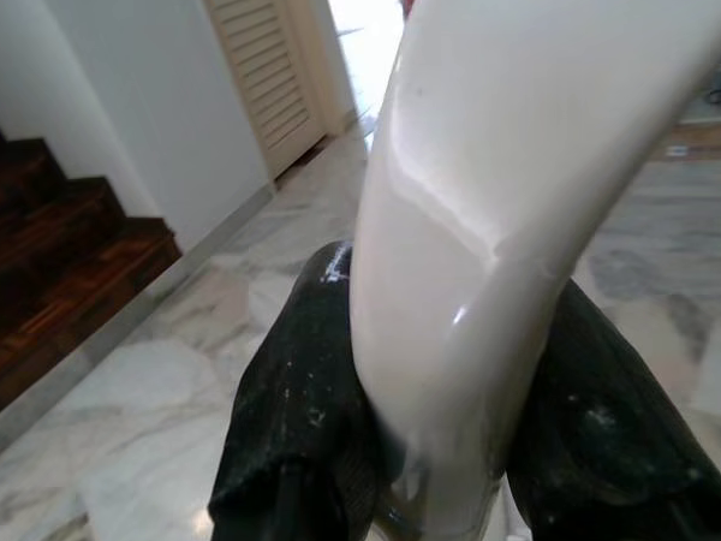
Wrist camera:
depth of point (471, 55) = 7.2 centimeters
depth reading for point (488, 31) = 6.9 centimeters
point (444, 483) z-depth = 6.6 centimeters
